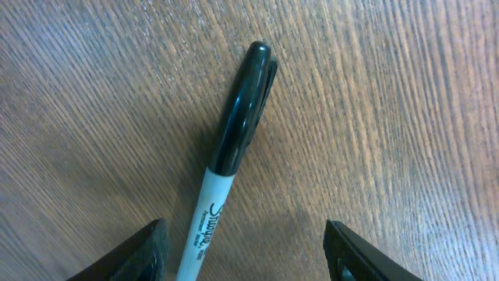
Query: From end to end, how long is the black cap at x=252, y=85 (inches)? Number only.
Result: 2.1
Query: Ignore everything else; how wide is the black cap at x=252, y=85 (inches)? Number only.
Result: 0.5
